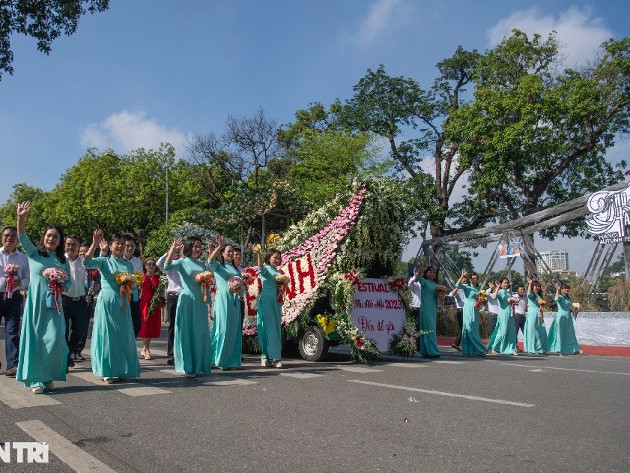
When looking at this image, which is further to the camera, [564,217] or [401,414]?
[564,217]

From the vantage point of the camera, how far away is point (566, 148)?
2680cm

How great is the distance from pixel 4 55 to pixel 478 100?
20.9 metres

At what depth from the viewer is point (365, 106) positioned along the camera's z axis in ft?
107

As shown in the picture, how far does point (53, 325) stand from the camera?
6.54 metres

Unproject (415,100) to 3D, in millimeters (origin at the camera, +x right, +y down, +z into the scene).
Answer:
(5404, -7347, 32509)

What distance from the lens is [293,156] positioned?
3355 cm

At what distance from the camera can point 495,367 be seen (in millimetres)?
10095

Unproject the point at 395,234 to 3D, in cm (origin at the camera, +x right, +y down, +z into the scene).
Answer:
(145, -4, 1079)

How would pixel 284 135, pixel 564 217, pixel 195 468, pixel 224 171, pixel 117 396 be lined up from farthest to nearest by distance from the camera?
1. pixel 284 135
2. pixel 224 171
3. pixel 564 217
4. pixel 117 396
5. pixel 195 468

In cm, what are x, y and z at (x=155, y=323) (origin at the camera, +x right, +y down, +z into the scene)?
(-298, 162, 1117)

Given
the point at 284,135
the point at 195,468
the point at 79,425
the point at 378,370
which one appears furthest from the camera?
the point at 284,135

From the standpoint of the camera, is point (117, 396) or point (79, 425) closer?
point (79, 425)

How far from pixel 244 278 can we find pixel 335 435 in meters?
5.40

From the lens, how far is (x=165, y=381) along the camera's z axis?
24.7 feet

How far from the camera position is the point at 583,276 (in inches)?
775

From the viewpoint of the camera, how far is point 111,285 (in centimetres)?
739

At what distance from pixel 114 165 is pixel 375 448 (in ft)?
133

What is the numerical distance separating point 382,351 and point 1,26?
11.0 m

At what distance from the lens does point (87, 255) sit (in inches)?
281

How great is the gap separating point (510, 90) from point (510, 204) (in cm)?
537

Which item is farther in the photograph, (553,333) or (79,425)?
(553,333)

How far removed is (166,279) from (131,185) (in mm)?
28715
